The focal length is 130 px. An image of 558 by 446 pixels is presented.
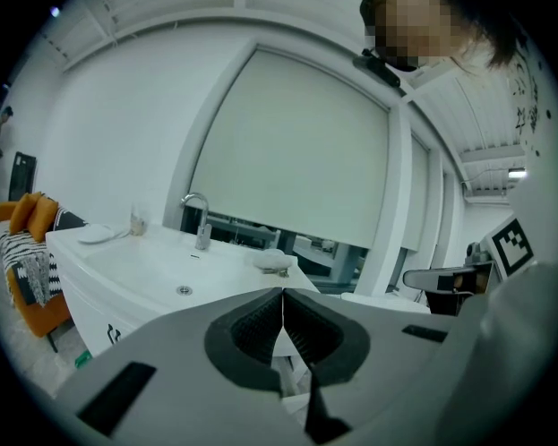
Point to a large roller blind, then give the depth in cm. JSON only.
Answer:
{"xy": [297, 146], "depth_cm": 86.8}

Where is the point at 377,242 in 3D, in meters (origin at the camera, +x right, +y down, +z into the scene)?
(0.885, 0.175, 1.053)

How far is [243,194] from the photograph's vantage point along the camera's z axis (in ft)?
2.732

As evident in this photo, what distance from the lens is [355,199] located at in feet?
3.276

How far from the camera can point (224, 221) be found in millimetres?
1372

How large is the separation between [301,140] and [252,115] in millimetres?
387

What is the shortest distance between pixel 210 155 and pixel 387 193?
1480 mm

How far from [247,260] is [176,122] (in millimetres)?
861

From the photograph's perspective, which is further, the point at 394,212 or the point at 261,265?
the point at 394,212

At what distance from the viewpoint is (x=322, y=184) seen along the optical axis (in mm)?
930

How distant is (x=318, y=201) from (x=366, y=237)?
582mm

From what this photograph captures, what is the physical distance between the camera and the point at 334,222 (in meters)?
0.978

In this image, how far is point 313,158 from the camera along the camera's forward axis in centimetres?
89.8

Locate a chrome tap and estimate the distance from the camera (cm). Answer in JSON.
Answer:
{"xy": [202, 236], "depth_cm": 55.3}

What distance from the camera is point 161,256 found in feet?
1.409

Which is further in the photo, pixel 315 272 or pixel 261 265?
pixel 315 272

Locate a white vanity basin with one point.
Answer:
[163,272]

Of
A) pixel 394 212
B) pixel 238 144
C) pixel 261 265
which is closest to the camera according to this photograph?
pixel 261 265

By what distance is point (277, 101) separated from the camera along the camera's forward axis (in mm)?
804

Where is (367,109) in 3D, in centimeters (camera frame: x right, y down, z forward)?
(88.2, -113.4, 96.2)
